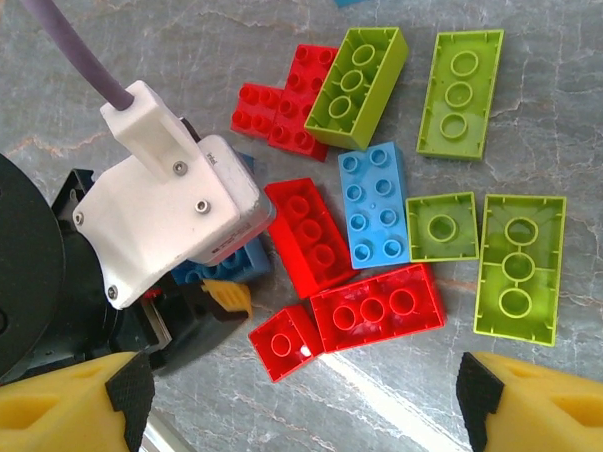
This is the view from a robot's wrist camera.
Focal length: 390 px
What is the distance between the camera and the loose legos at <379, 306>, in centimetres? Roughly 21 centimetres
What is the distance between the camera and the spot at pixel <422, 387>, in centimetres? Roughly 21 centimetres
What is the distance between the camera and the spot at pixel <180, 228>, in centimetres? Roughly 15 centimetres
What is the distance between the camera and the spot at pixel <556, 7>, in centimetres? Roughly 19 centimetres
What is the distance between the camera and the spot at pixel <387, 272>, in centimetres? Roughly 19 centimetres
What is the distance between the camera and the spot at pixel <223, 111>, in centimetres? Roughly 28 centimetres
